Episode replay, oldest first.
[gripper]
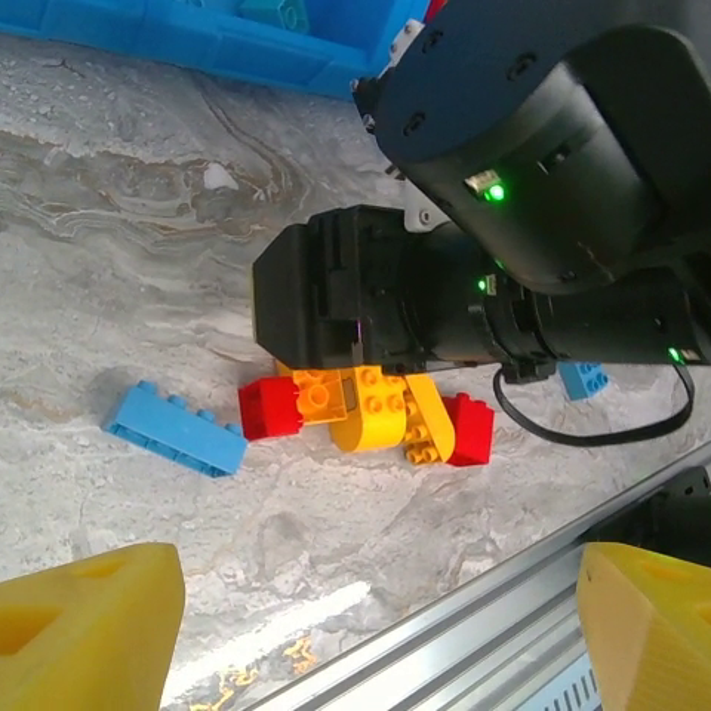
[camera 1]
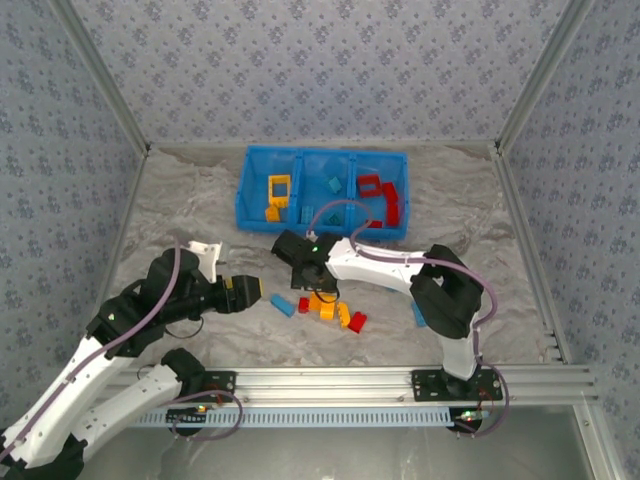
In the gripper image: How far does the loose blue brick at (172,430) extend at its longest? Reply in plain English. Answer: End to end, the loose blue brick at (172,430) spans about 6.3 centimeters.
